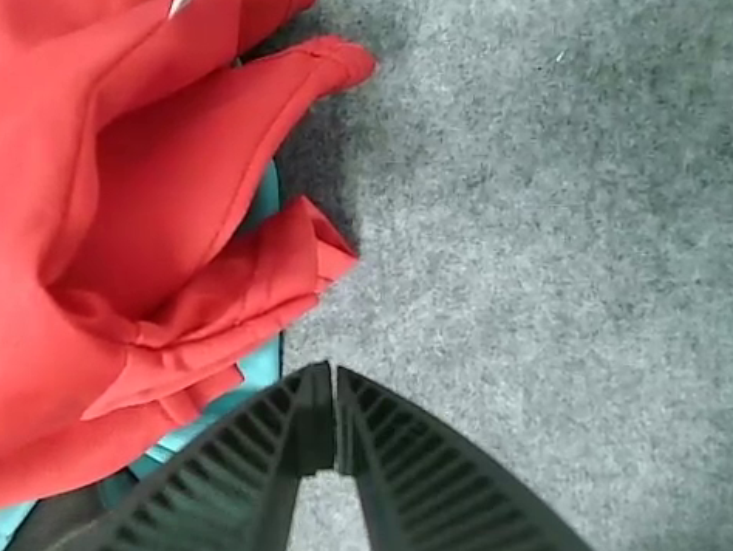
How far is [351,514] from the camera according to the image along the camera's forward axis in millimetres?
257

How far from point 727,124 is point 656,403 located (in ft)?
0.30

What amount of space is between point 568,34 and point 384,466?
176 millimetres

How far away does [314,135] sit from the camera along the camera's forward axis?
0.25 meters

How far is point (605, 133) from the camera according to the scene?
229 mm

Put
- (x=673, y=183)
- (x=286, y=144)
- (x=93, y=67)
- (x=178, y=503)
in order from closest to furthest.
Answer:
(x=178, y=503) → (x=93, y=67) → (x=673, y=183) → (x=286, y=144)

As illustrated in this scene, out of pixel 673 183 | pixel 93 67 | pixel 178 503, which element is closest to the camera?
pixel 178 503

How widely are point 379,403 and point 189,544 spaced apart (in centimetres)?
4.2

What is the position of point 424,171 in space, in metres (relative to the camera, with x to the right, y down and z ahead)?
(0.020, -0.036, 0.241)

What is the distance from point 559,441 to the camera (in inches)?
9.44

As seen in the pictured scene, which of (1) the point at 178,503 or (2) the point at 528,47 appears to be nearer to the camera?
(1) the point at 178,503

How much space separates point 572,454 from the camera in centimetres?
23.9

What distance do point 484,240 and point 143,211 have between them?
12.7 cm

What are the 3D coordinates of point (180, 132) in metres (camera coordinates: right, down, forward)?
(-0.043, -0.033, 0.161)

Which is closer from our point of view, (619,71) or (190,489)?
(190,489)

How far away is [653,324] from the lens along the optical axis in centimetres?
23.1

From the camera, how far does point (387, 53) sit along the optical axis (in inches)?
9.45

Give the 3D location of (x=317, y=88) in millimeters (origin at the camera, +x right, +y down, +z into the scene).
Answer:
(-13, -49, 182)

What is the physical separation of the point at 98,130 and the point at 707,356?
19.6 centimetres

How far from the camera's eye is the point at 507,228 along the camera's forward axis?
0.779 feet

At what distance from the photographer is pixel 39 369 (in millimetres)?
124

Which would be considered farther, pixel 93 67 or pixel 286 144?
pixel 286 144

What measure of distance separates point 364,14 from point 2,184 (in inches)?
6.01
